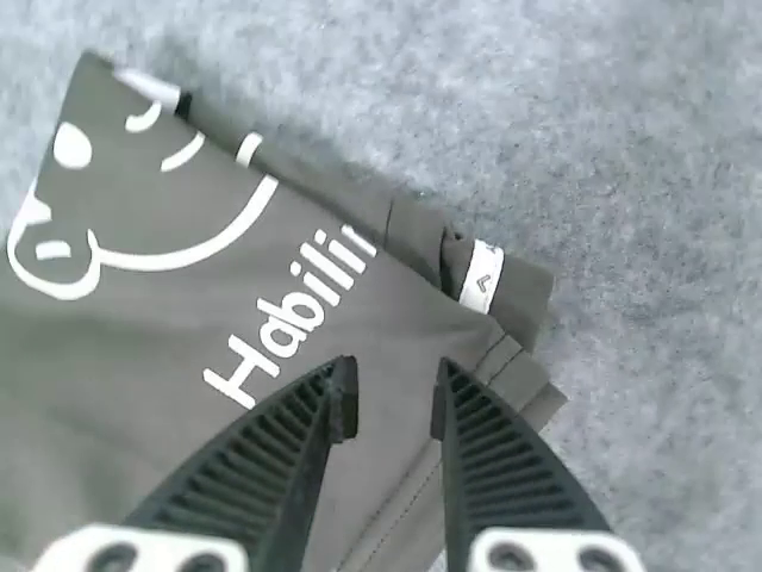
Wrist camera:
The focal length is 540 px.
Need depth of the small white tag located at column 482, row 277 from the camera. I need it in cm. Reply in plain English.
The distance from the camera to the small white tag located at column 482, row 277 is 17.0 cm.
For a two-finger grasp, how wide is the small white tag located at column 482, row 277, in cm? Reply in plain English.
To grasp the small white tag located at column 482, row 277, the gripper must open about 1.0 cm.
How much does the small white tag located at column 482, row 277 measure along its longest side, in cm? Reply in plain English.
The true length of the small white tag located at column 482, row 277, not its pixel size, is 2.1 cm.
